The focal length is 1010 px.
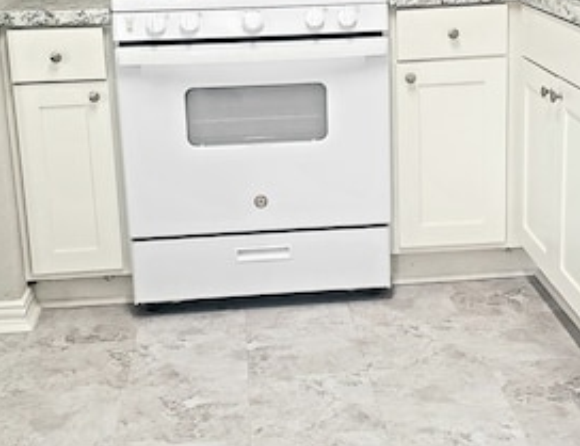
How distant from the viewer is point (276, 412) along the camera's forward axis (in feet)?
8.25

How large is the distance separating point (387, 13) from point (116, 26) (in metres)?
0.78

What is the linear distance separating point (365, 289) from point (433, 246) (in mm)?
254

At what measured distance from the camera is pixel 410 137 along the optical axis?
10.0 feet

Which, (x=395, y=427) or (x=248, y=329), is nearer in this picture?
(x=395, y=427)

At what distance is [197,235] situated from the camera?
303cm

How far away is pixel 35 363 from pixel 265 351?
64 cm

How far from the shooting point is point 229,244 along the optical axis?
120 inches

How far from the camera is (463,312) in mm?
3037

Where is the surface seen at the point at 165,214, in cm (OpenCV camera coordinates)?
(-37, -3, 301)

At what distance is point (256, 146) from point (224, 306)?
528 millimetres

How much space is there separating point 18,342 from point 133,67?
0.87 metres

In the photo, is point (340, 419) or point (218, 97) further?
point (218, 97)

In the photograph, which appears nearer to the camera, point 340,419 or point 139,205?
point 340,419

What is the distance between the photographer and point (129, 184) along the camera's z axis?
297cm

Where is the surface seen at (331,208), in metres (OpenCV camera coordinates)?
(0.13, -0.05, 3.04)

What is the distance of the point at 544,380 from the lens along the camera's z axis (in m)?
2.61

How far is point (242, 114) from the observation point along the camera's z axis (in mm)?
2964

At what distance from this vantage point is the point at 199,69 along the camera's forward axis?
2.87 metres

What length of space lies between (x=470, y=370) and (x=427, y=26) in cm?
101

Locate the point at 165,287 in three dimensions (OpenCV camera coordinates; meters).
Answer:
(-0.38, 0.19, 3.07)
